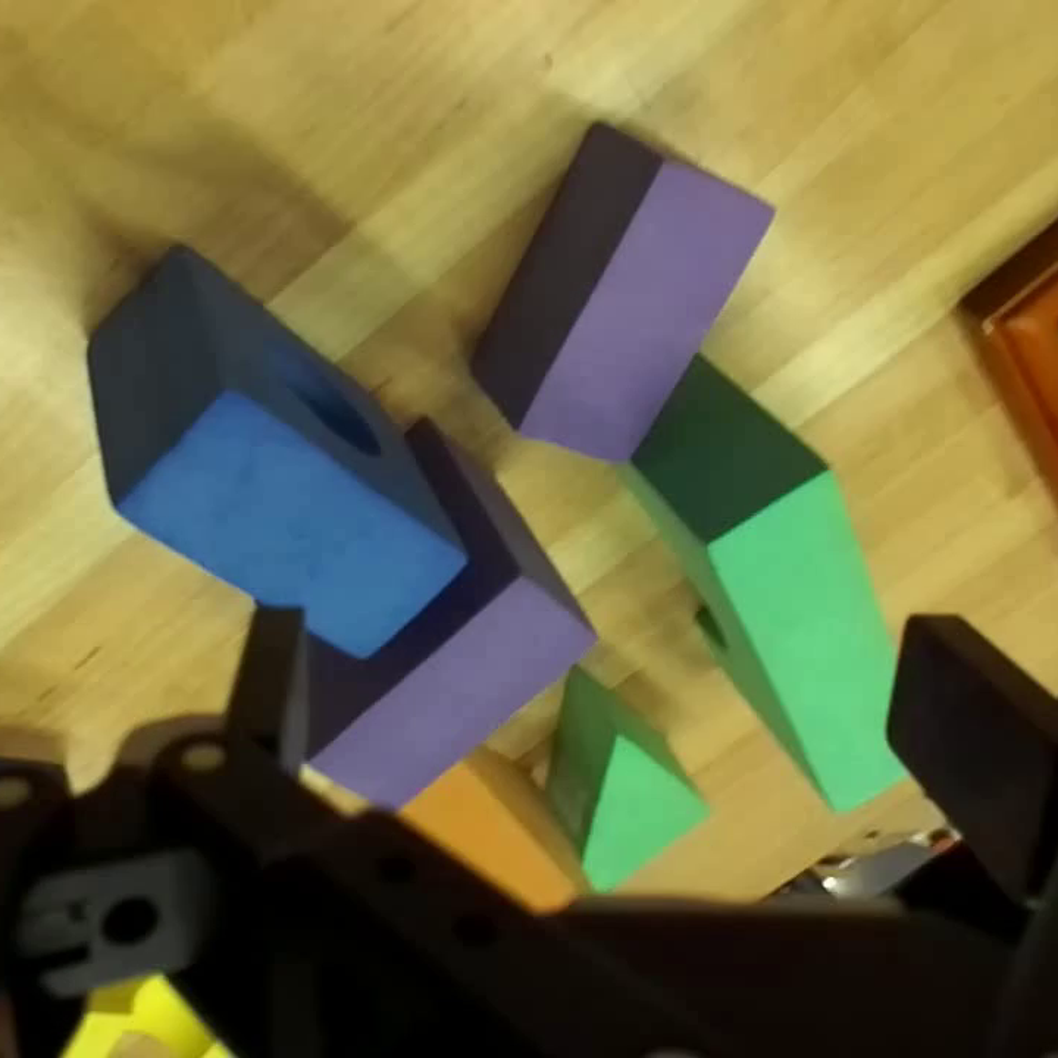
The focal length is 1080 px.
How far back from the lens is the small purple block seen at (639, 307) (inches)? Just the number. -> 10.6
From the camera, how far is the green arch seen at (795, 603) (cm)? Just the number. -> 29.0
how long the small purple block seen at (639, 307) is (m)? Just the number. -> 0.076
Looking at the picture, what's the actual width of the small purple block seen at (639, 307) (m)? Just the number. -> 0.053
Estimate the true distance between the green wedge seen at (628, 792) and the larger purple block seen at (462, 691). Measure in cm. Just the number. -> 15.7
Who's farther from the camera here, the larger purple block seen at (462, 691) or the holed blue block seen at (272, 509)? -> larger purple block
